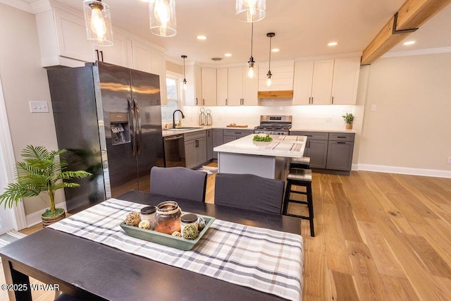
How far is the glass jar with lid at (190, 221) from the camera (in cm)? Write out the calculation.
Edge pixels: (182, 214), (182, 231)
Real size ≈ 7.4 cm
Apparent size = 231 - 214 = 17 px
Focal length ≈ 210 px
Distance = focal length * real size / apparent size = 210 * 7.4 / 17 = 91.4 cm
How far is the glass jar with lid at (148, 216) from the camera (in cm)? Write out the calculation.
Edge pixels: (150, 205), (150, 229)
Real size ≈ 11.0 cm
Apparent size = 229 - 205 = 24 px
Distance = focal length * real size / apparent size = 210 * 11.0 / 24 = 96.2 cm
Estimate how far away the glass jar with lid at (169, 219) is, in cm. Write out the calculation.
Edge pixels: (168, 200), (168, 234)
Real size ≈ 14.8 cm
Apparent size = 234 - 200 = 34 px
Distance = focal length * real size / apparent size = 210 * 14.8 / 34 = 91.4 cm
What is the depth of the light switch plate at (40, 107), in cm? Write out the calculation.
Edge pixels: (29, 107), (48, 107)
Real size ≈ 21.6 cm
Apparent size = 48 - 29 = 19 px
Distance = focal length * real size / apparent size = 210 * 21.6 / 19 = 238.7 cm
